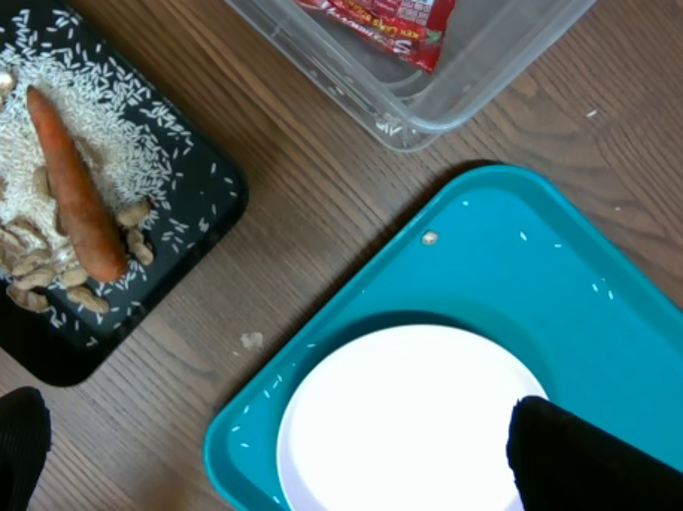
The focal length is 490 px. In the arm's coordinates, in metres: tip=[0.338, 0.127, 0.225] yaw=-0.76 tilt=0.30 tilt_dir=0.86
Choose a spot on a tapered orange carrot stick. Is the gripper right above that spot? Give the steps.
Tapered orange carrot stick: at (76, 183)
Going straight down, the gripper lands at: (285, 241)
Error right in the image ≈ -0.131 m
Error up in the image ≈ 0.037 m
Image right, in the arm's axes = (cos(yaw), sin(yaw)) = (cos(-0.76), sin(-0.76)) = (0.725, -0.689)
Image up, in the arm's axes = (-sin(yaw), cos(yaw)) = (0.689, 0.725)
Move = error right × image right + error up × image up = -0.131 × (0.725, -0.689) + 0.037 × (0.689, 0.725) = (-0.069, 0.117) m
Goal = tip + move = (0.338, 0.127) + (-0.069, 0.117) = (0.269, 0.244) m
Length of the move = √((-0.069)² + 0.117²) = 0.136 m
Lined up (within 0.02 m)? 0.136 ≥ 0.02, so no
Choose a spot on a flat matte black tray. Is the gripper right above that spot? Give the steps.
Flat matte black tray: at (193, 212)
Going straight down, the gripper lands at: (285, 241)
Error right in the image ≈ -0.061 m
Error up in the image ≈ 0.019 m
Image right, in the arm's axes = (cos(yaw), sin(yaw)) = (cos(-0.76), sin(-0.76)) = (0.725, -0.689)
Image up, in the arm's axes = (-sin(yaw), cos(yaw)) = (0.689, 0.725)
Move = error right × image right + error up × image up = -0.061 × (0.725, -0.689) + 0.019 × (0.689, 0.725) = (-0.031, 0.056) m
Goal = tip + move = (0.338, 0.127) + (-0.031, 0.056) = (0.307, 0.183) m
Length of the move = √((-0.031)² + 0.056²) = 0.064 m
Lined up (within 0.02 m)? 0.064 ≥ 0.02, so no
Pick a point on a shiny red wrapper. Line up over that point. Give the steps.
Shiny red wrapper: at (376, 2)
Going straight down, the gripper lands at: (285, 241)
Error right in the image ≈ 0.050 m
Error up in the image ≈ 0.142 m
Image right, in the arm's axes = (cos(yaw), sin(yaw)) = (cos(-0.76), sin(-0.76)) = (0.725, -0.689)
Image up, in the arm's axes = (-sin(yaw), cos(yaw)) = (0.689, 0.725)
Move = error right × image right + error up × image up = 0.050 × (0.725, -0.689) + 0.142 × (0.689, 0.725) = (0.134, 0.068) m
Goal = tip + move = (0.338, 0.127) + (0.134, 0.068) = (0.472, 0.195) m
Length of the move = √(0.134² + 0.068²) = 0.150 m
Lined up before moving (within 0.02 m)? 0.150 ≥ 0.02, so no
